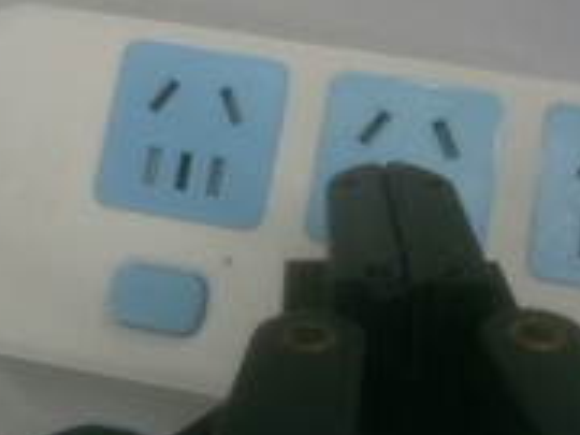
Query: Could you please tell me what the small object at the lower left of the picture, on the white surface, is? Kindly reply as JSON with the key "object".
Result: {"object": "blue button"}
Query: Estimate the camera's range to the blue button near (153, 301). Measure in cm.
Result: 13.3 cm
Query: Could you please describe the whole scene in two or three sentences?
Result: A white power strip with light blue socket panels lies at a slight tilt across the view, with a blue button below the leftmost panel. A dark gripper reaches in from the bottom, its closed jaws covering part of the middle socket. The background around the strip is plain and greyish, and the picture is somewhat blurry.
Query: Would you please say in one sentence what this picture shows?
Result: A dark gripper with its jaws closed is in front of a white power strip with blue socket panels.
